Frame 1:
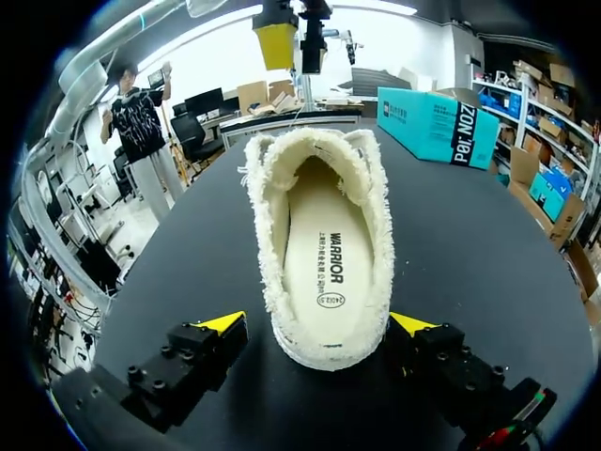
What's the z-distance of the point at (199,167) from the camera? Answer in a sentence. The depth is 229.0 cm.
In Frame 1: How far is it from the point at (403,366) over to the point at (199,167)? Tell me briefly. Somewhere around 294.6 cm.
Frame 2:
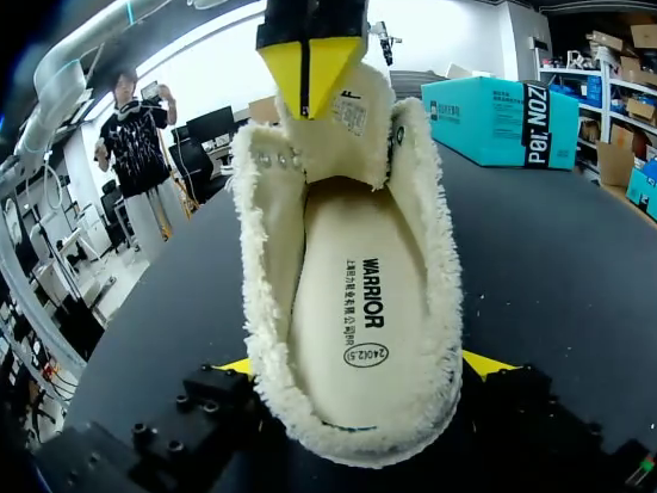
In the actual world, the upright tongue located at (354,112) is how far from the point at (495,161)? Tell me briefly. Somewhere around 32.2 cm.
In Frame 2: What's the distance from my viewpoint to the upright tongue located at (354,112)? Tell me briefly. About 11.1 cm from the camera.
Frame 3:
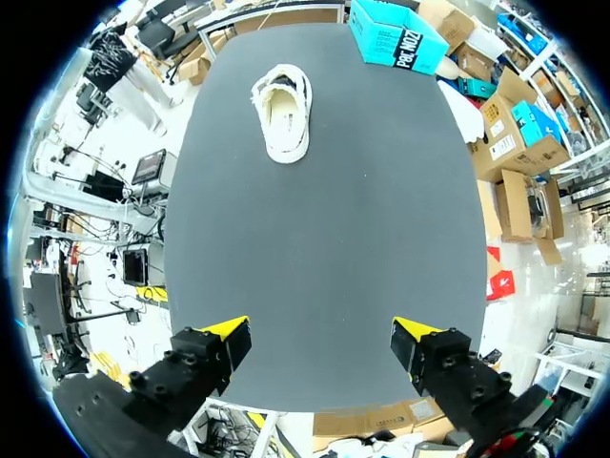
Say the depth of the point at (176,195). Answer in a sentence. That's 34.7 cm.
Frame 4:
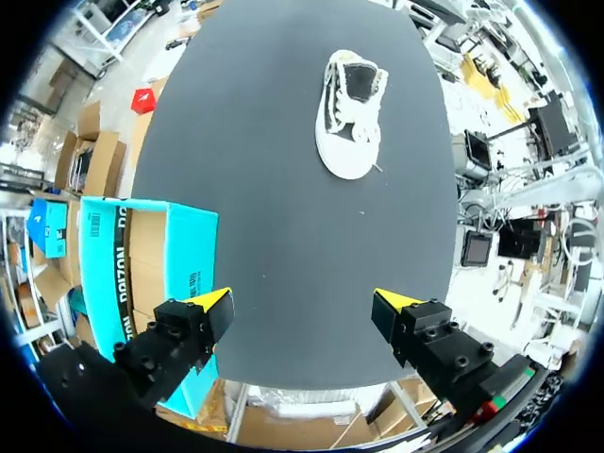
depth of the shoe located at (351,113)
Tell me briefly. Around 24.6 cm.
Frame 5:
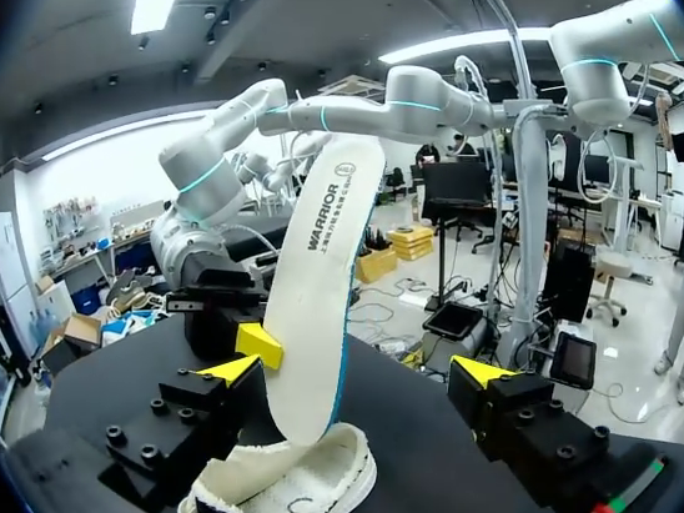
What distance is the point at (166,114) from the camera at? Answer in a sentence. Its depth is about 323.3 cm.
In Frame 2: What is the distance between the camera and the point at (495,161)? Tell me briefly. 31.1 cm.
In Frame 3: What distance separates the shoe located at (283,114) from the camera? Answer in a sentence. I'd say 32.9 cm.
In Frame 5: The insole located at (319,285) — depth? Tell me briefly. About 17.8 cm.
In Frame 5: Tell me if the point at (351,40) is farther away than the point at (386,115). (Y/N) Y.
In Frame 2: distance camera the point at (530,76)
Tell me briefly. Roughly 205.9 cm.
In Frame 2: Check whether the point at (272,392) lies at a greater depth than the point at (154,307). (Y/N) N.
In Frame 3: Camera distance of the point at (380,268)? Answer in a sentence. I'd estimate 32.6 cm.
